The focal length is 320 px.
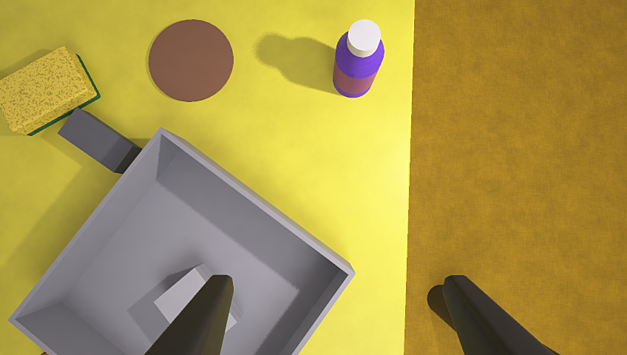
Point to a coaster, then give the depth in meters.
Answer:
(191,61), 0.393 meters

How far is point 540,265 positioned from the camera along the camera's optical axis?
0.995 m

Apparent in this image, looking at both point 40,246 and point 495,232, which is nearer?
point 40,246

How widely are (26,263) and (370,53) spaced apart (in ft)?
1.493

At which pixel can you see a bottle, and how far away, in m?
(358, 58), 0.307 m

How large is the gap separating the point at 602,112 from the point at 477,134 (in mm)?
415

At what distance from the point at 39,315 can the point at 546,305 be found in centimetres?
122.0

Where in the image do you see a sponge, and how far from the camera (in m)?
(46, 92), 0.369 m

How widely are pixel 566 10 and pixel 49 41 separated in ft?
4.630

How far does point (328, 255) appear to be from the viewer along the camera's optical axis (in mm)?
314

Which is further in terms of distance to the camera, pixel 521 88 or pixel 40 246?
pixel 521 88

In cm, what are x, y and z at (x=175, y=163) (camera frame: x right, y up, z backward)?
(-16.5, 1.6, -38.2)

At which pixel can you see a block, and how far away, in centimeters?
(100, 140), 36.8 centimeters

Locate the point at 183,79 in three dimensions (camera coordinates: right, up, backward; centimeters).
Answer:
(-15.9, 12.0, -39.1)

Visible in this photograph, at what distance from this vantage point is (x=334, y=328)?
36.5cm

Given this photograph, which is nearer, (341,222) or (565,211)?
(341,222)

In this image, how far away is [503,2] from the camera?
1075 mm

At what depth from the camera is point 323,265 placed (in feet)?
1.211

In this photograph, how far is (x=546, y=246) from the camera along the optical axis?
1.000 meters

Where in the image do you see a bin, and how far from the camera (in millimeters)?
[163,245], 374 millimeters

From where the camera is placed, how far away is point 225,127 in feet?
1.276

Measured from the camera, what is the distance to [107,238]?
36.8 cm
